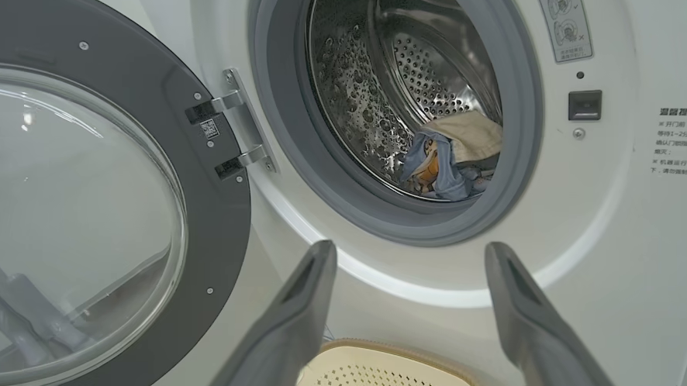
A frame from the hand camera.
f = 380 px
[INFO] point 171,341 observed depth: 17.7 inches.
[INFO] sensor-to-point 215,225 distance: 18.5 inches.
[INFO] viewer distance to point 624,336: 11.3 inches.
